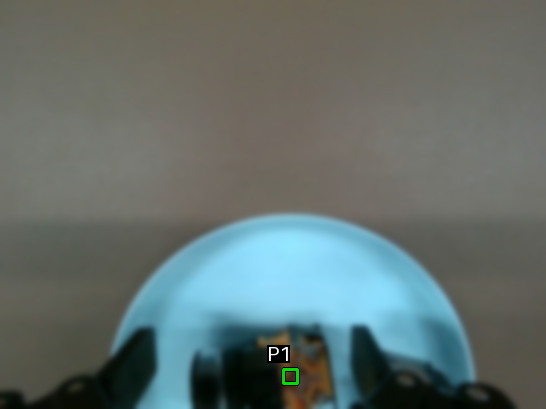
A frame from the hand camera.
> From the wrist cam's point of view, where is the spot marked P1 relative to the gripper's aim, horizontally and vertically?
Correction is 0.7 in to the right and 0.4 in down.
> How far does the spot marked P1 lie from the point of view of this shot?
It's 5.8 in away.
